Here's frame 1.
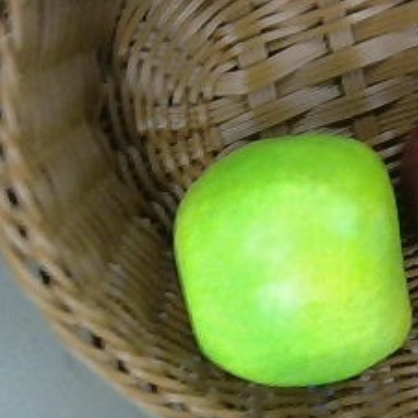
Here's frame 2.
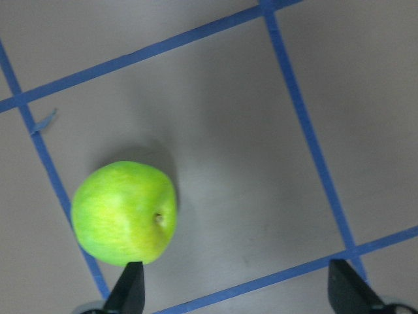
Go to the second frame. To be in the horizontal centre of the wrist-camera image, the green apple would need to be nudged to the right.
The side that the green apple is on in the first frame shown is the right.
